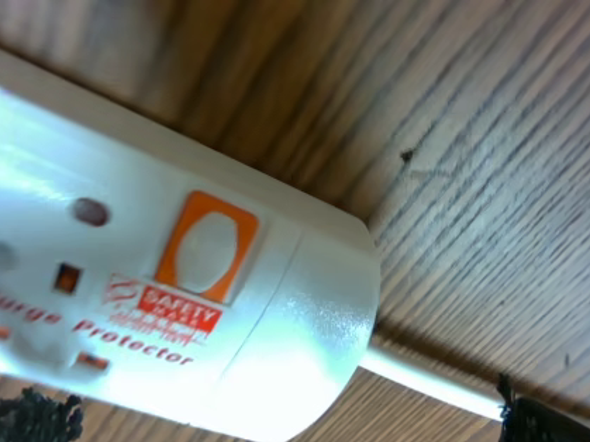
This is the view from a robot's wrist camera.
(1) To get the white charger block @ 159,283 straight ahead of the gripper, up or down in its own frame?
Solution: Up
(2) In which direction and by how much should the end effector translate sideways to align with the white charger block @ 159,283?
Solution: 2.6 cm left
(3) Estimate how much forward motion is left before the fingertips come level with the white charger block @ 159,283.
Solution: Approx. 1.1 cm
